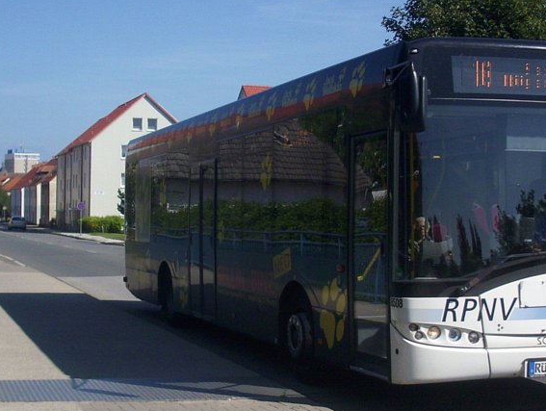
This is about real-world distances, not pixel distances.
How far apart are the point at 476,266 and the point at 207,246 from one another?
20.3ft

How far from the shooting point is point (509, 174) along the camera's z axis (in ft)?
25.8

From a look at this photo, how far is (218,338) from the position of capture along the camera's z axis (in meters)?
14.6

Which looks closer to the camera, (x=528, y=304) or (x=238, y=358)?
(x=528, y=304)

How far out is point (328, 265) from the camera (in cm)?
934

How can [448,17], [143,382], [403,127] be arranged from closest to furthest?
[403,127] → [143,382] → [448,17]

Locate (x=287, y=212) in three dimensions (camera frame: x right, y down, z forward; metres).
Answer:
(0.16, 0.07, 10.45)

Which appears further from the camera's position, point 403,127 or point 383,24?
point 383,24

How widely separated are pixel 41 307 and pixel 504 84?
12186 mm

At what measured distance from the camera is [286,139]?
10.7m

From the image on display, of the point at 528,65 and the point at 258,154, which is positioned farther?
the point at 258,154

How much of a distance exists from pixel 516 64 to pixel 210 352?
20.1 feet

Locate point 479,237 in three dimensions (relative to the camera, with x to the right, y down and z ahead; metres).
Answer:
(1.66, 0.26, 7.79)

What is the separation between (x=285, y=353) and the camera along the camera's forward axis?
417 inches

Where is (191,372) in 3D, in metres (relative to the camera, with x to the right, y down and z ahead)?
(-0.90, 1.85, 11.02)

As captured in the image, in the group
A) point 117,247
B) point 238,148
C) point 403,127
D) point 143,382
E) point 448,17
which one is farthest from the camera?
point 117,247

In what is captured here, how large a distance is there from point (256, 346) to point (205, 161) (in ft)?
8.74

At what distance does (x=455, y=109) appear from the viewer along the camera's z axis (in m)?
7.90

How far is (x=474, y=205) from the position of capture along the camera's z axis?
778cm

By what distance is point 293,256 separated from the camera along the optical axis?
33.8 ft

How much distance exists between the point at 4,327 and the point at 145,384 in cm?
548

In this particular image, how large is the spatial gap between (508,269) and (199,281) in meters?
6.72

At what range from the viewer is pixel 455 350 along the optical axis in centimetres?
778
